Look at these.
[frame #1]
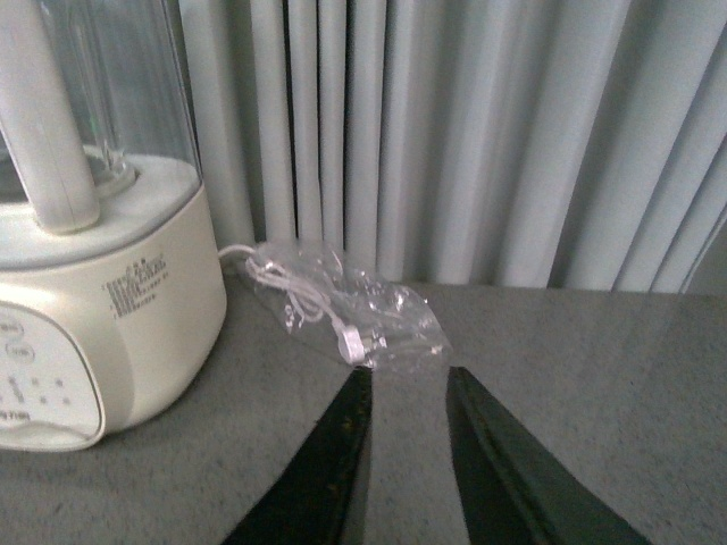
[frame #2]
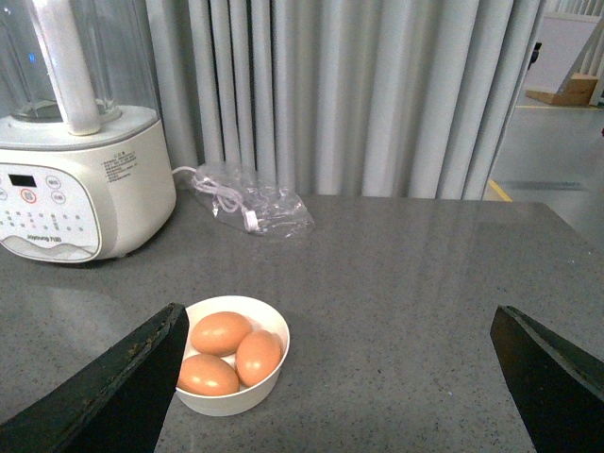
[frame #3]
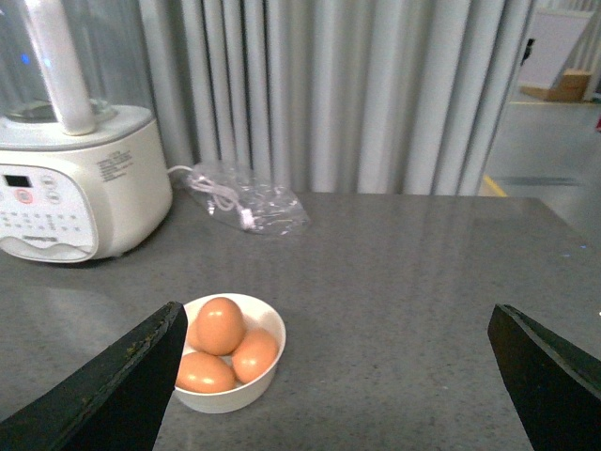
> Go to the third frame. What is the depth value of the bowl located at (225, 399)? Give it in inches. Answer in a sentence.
That's 11.8 inches.
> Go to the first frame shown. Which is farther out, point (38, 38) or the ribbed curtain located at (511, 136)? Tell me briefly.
The ribbed curtain located at (511, 136), by depth.
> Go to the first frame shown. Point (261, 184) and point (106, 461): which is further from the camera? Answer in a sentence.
It's point (261, 184).
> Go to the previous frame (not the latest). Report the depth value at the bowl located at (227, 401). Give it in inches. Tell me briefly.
About 11.8 inches.
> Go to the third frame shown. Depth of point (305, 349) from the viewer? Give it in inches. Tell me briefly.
Estimated at 15.2 inches.
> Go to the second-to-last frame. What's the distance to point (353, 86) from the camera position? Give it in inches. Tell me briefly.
Estimated at 25.7 inches.
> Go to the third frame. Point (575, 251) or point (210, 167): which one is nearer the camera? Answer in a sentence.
It's point (575, 251).
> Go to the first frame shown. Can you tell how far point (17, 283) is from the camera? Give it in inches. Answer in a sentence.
It's about 10.1 inches away.
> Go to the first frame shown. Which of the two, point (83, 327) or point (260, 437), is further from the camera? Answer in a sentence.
Point (260, 437), it's more distant.
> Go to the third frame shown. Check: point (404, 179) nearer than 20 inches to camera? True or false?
False
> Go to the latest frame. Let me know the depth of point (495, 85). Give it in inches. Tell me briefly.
About 24.1 inches.
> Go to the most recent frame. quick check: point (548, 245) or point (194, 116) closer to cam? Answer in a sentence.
Pretty sure it's point (548, 245).
